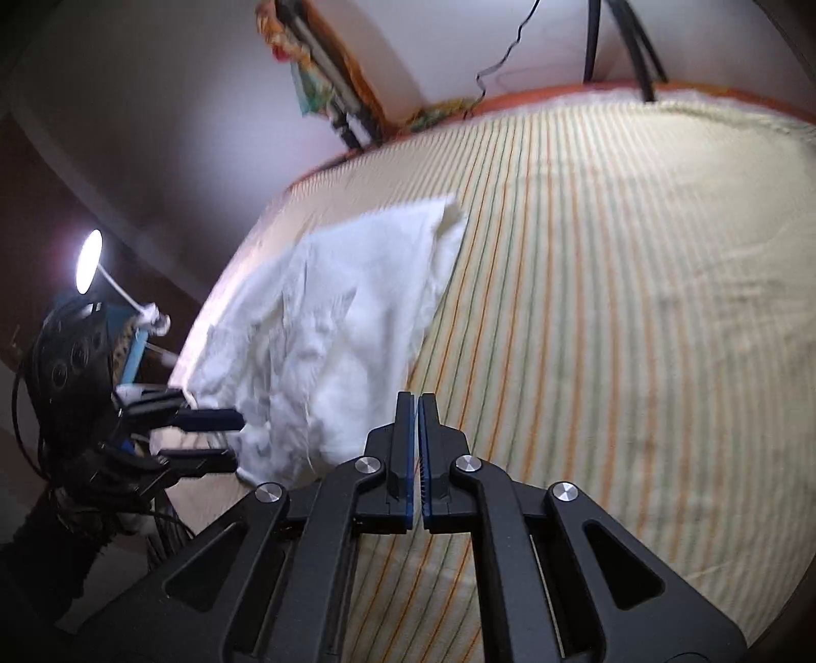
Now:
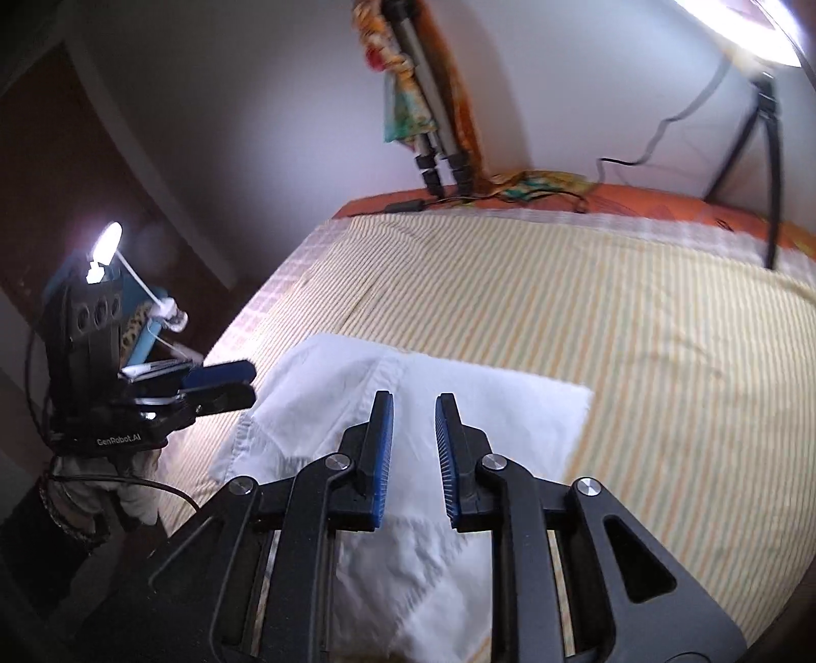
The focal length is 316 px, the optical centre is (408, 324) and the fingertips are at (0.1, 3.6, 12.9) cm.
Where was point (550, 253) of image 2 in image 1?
[444, 151]
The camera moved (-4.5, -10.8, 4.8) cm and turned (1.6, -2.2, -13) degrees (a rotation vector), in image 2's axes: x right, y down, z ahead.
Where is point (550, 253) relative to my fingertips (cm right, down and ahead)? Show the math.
Same point in image 1: (444, 151)
Lens distortion: too large to triangulate
Estimated depth ~ 27.3 cm
Right of the camera ~ 13.4 cm
Down from the camera ~ -6.7 cm
Offset = (right, down, depth) - fingertips = (13.4, -6.7, 27.3) - (0.1, 3.6, 12.9) = (13.3, -10.3, 14.4) cm
If I closed now, would that point be between the fingertips? no
